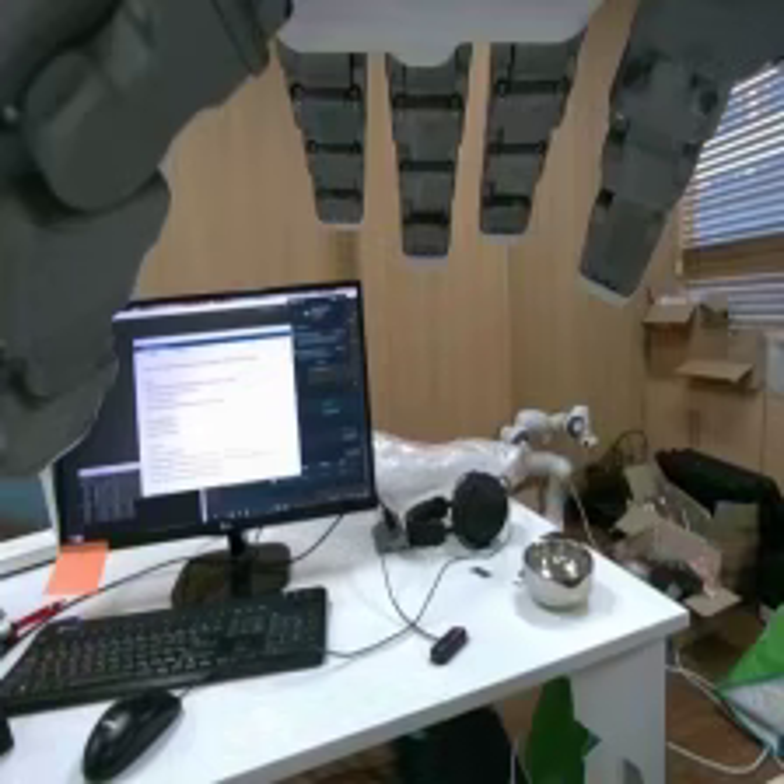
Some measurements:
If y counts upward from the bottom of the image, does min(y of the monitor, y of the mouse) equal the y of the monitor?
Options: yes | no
no
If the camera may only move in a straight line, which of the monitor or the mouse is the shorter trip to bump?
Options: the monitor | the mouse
the mouse
